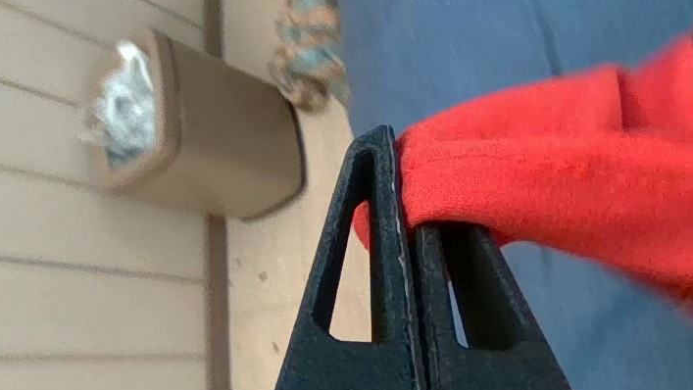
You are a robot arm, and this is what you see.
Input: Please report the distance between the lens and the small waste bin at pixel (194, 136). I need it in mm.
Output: 952
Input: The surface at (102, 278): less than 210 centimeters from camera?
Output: yep
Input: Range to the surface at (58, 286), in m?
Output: 0.961
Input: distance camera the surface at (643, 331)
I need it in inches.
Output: 7.4
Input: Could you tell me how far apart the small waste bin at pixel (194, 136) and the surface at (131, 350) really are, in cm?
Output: 36.6
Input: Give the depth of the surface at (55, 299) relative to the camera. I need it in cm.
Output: 95.5
